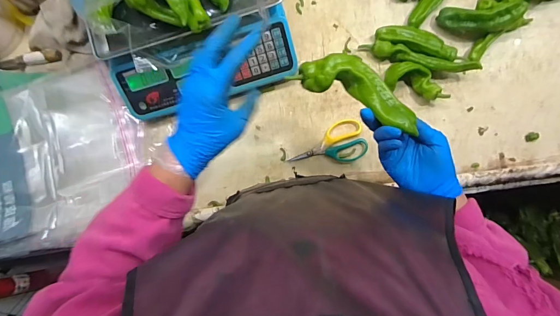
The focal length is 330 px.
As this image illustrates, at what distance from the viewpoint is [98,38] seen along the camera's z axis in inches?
22.00

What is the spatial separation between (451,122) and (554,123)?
0.188 metres

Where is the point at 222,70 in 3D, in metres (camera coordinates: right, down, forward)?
(-0.063, -0.095, 0.357)

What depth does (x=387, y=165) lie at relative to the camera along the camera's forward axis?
0.437 m

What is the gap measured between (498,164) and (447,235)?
0.382 meters

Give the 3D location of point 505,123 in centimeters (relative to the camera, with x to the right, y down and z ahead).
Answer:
(42.6, -6.4, 61.7)

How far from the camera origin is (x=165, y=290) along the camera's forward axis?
0.256 meters

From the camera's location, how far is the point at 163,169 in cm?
37.1

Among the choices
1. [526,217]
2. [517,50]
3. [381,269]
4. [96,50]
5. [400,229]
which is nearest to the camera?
[381,269]

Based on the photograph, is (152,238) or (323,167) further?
(323,167)

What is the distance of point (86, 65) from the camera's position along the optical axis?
0.661 metres

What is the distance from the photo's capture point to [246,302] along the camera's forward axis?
0.239 m

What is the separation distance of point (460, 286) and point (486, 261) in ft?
0.313

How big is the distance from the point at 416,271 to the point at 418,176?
6.97 inches

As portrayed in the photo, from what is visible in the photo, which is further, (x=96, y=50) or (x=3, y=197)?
(x=3, y=197)

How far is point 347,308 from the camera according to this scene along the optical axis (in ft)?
0.768

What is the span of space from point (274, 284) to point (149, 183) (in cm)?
20.2

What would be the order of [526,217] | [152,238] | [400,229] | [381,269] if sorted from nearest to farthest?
[381,269] < [400,229] < [152,238] < [526,217]

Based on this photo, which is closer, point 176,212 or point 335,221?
point 335,221

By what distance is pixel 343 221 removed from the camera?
333mm

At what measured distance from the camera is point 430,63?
1.945 ft

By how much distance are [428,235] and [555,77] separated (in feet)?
1.741

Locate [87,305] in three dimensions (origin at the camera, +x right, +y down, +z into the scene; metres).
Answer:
(-0.179, 0.136, 0.303)
